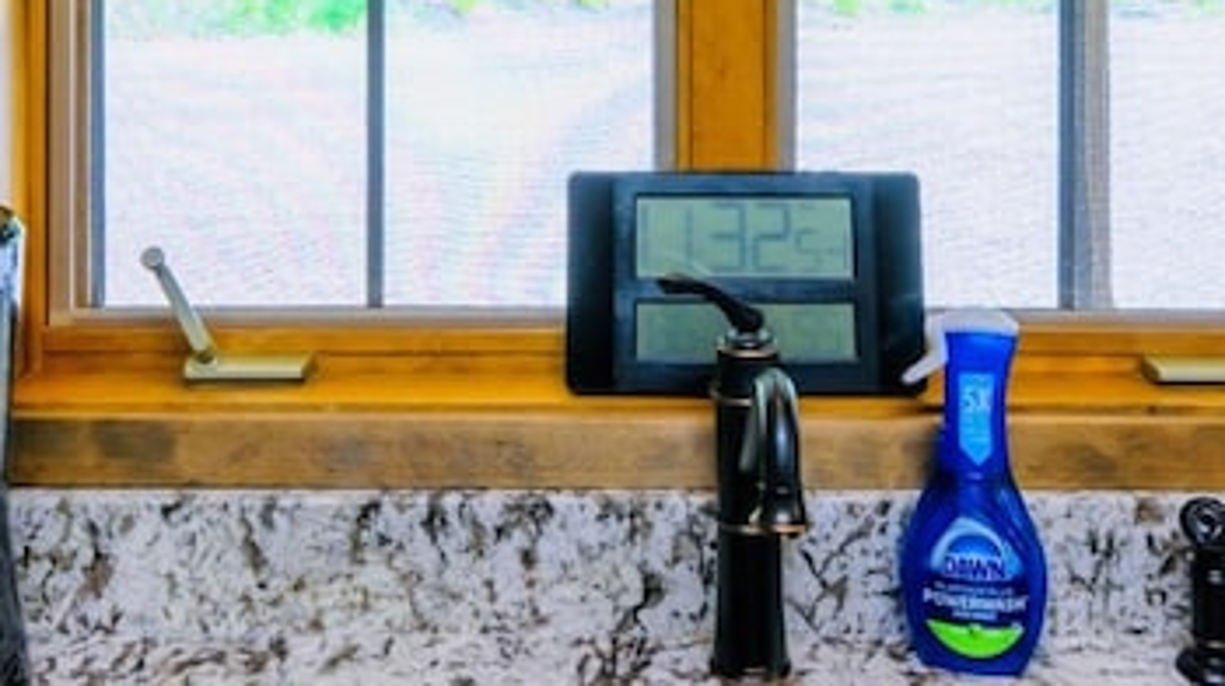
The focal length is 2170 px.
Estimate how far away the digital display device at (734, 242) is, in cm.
158.4
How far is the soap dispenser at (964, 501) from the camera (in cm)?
140.6
